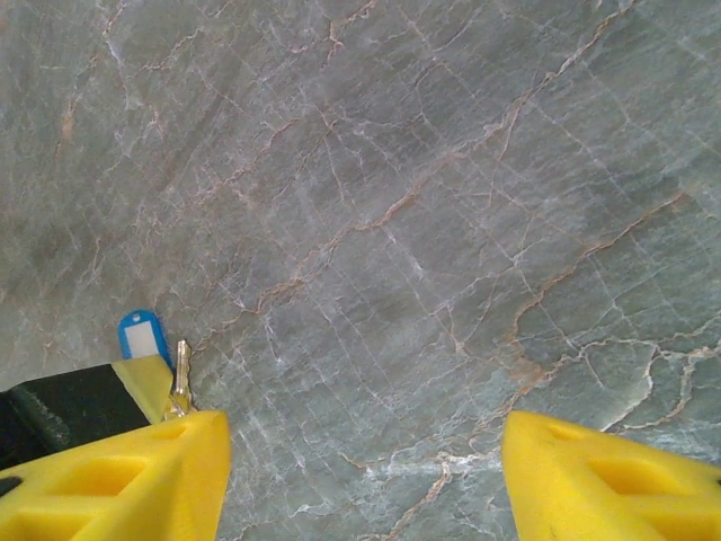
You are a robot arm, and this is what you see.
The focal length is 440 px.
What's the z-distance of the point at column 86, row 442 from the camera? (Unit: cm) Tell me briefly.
Roughly 17.4 centimetres.

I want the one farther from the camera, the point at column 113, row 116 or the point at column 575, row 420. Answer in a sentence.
I think the point at column 113, row 116.

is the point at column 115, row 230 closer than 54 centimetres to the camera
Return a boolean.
True

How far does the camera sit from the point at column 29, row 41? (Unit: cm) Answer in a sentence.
Its depth is about 27.2 centimetres.

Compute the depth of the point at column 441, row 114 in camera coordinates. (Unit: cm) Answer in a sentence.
It's about 14.6 centimetres away.

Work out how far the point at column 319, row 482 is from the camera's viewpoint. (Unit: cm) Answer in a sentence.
It's roughly 18.9 centimetres from the lens.

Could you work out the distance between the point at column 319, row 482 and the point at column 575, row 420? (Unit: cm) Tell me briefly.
Close to 11.0 centimetres.

